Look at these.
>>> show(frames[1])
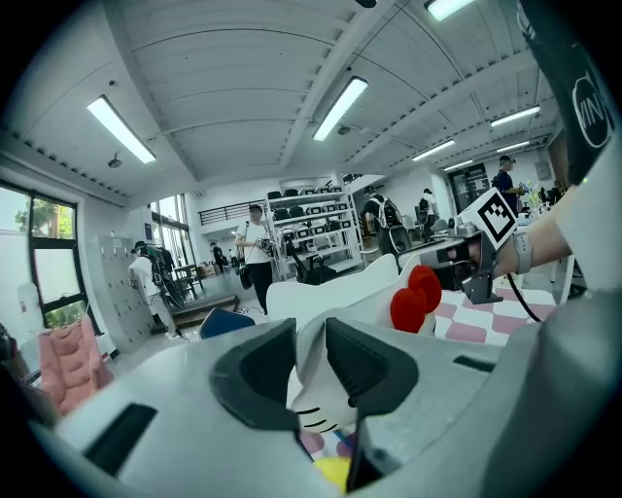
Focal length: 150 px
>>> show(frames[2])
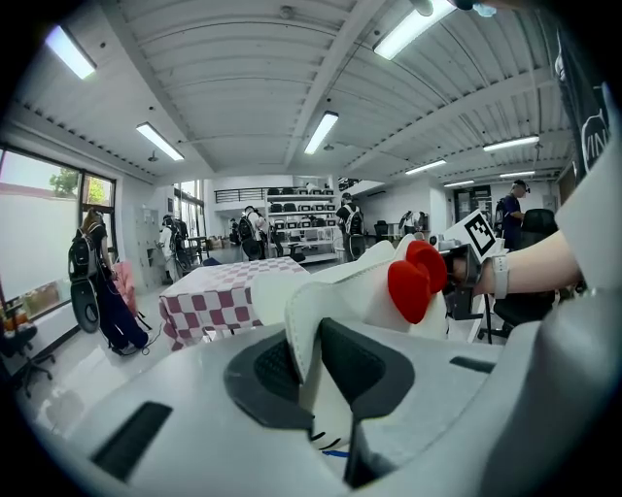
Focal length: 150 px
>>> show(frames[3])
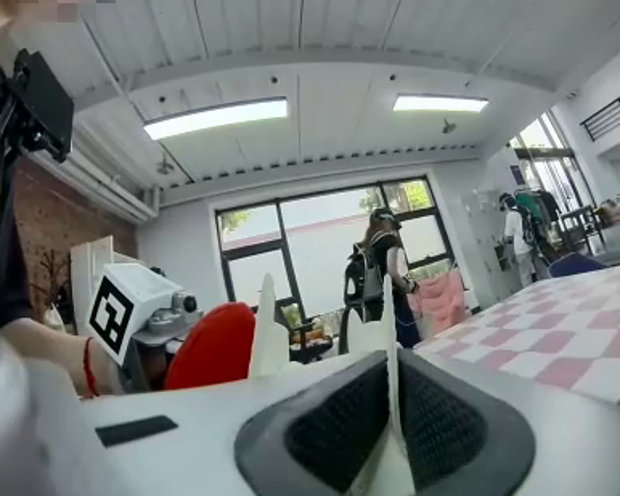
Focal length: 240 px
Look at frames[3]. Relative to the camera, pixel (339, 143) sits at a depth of 3.23 m.
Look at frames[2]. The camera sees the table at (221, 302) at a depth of 0.63 m.
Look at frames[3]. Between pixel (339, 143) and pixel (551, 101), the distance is 3.27 m.
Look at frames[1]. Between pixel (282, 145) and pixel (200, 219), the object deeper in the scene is pixel (200, 219).
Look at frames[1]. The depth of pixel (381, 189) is 5.69 m.
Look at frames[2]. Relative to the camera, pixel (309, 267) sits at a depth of 4.07 m.
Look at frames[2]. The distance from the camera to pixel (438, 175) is 4.40 m.
